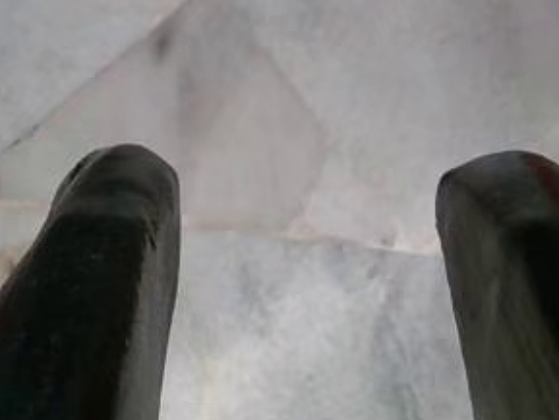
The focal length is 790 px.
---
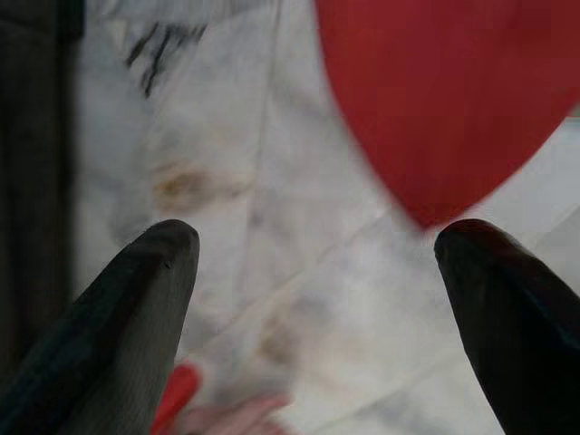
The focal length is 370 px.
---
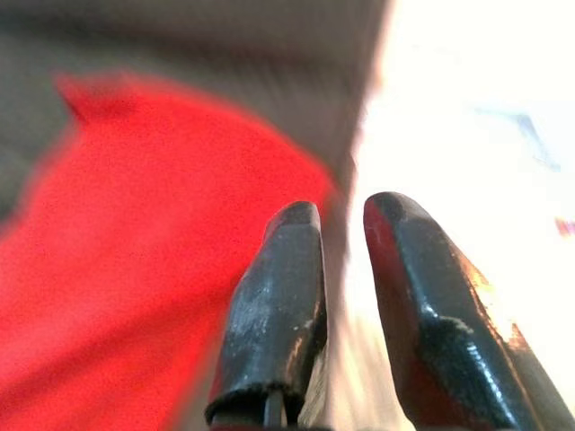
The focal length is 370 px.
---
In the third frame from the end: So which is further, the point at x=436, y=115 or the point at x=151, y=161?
The point at x=436, y=115.
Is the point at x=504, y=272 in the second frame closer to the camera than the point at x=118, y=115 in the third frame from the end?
Yes.
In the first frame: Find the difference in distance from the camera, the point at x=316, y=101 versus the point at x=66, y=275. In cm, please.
Approximately 52.3 centimetres.
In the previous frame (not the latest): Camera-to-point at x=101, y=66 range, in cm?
Approximately 83.0 centimetres.
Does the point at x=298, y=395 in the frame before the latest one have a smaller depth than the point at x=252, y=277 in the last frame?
No.
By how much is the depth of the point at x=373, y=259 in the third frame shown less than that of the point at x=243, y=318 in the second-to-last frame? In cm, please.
75.5 centimetres.
